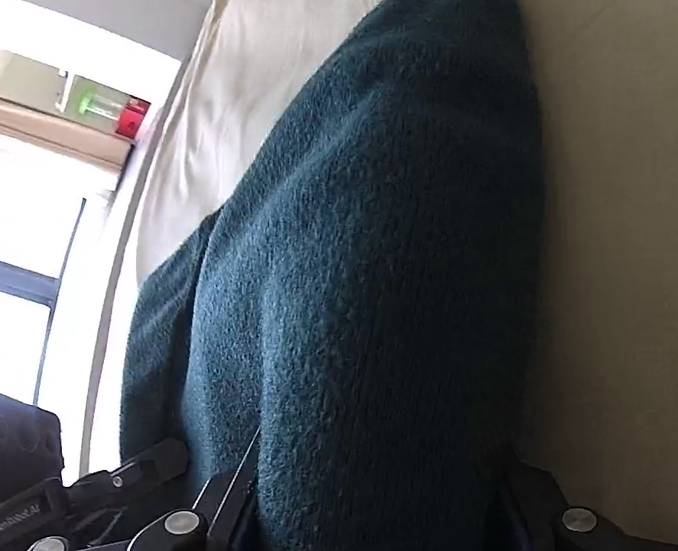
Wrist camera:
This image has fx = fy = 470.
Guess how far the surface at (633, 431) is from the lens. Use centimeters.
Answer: Close to 9.7 cm.
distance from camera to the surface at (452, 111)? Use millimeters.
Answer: About 106 mm.
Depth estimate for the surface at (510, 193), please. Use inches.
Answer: Approximately 4.0 in.
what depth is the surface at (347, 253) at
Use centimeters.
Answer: It's 9.4 cm away.
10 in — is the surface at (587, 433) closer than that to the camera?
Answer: yes
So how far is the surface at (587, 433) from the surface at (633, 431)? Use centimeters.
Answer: Around 1.3 cm, point to point.
